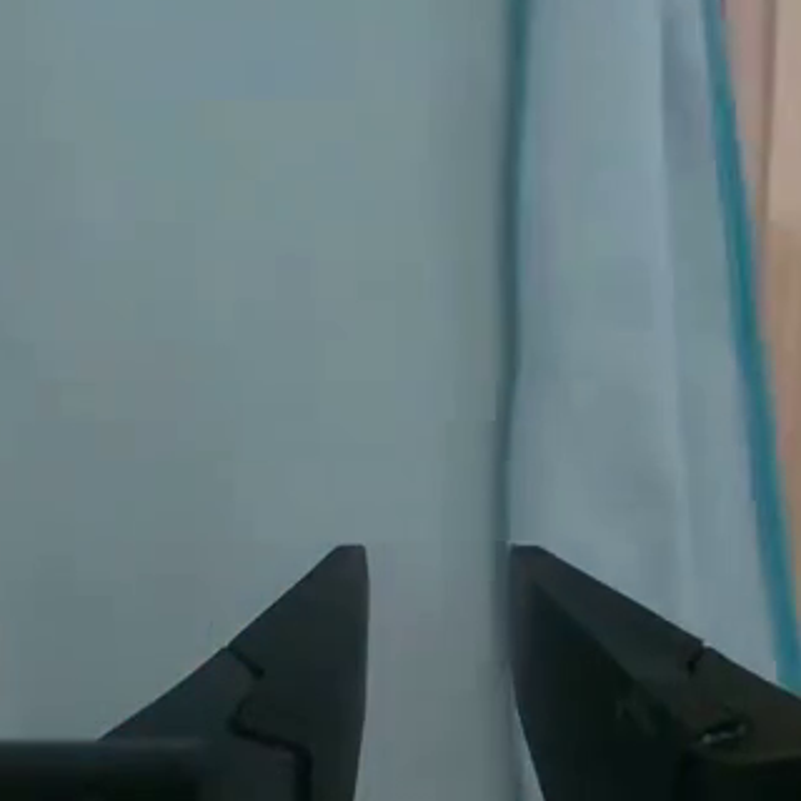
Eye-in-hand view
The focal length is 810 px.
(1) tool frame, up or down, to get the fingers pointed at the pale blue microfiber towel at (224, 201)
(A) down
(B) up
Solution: B
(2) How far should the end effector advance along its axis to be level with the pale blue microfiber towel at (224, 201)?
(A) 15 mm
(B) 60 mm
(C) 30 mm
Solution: B
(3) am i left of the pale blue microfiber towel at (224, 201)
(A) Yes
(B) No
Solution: B
